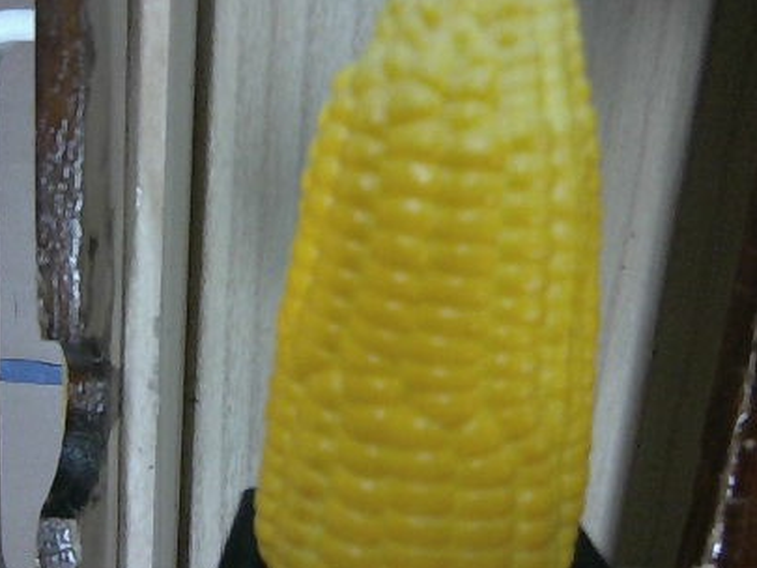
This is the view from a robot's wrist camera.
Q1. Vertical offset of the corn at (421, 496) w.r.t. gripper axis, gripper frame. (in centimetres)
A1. up by 2.6

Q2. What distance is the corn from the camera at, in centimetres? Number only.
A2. 11.5

